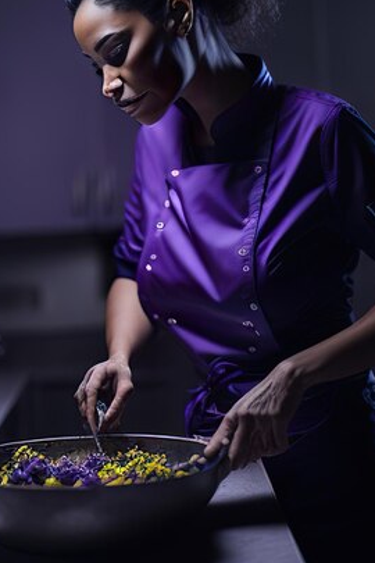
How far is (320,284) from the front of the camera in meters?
1.30

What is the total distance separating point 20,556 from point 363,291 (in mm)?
2067

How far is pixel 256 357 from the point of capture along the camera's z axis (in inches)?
52.0

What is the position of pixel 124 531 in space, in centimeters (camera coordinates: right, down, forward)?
(-6, 22, 84)

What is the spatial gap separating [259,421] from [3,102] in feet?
7.11

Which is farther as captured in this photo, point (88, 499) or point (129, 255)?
point (129, 255)

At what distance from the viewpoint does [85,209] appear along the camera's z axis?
2.93 m

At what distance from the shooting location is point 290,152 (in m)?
1.28

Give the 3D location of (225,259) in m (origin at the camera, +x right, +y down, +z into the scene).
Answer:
(0.05, -0.03, 1.30)

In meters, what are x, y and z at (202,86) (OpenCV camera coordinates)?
(0.02, -0.28, 1.33)

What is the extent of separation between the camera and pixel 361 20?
114 inches

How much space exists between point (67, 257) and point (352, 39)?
125cm

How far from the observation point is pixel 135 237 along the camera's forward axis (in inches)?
60.7

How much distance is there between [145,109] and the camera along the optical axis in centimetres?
124

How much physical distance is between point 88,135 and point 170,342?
0.73 metres

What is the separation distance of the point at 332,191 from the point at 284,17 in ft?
5.82

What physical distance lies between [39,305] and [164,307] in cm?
199

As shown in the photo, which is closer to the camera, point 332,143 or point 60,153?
point 332,143

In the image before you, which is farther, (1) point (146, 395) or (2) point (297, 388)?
(1) point (146, 395)

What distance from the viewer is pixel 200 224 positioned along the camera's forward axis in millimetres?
1341

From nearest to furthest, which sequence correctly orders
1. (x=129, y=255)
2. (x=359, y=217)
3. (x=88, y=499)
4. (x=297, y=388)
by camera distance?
1. (x=88, y=499)
2. (x=297, y=388)
3. (x=359, y=217)
4. (x=129, y=255)

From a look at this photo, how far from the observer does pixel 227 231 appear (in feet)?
4.30

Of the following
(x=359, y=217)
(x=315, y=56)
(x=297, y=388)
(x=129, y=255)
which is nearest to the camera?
(x=297, y=388)
